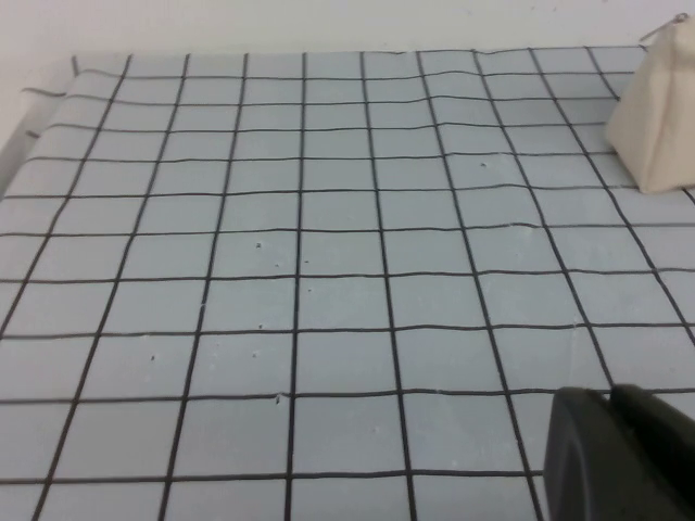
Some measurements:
**Question:** For this image, is point x=477, y=391 less than 0.66 meters away from the camera?
**Answer:** Yes.

**Question:** Say the depth of point x=458, y=217. Use m. Tell me briefly.
**Answer:** Measured from the camera, point x=458, y=217 is 0.393 meters away.

**Question:** How far apart are point x=76, y=497 and point x=477, y=391 in real space, point to point? Use m. Tell me briefly.
**Answer:** The distance from point x=76, y=497 to point x=477, y=391 is 0.173 meters.

**Question:** Point x=76, y=497 — depth? Use m. Tell me briefly.
**Answer:** The depth of point x=76, y=497 is 0.260 meters.

**Question:** How far into the scene is point x=577, y=38, counting from the camera? Use m. Tell me briefly.
**Answer:** From where the picture was taken, point x=577, y=38 is about 0.560 meters away.

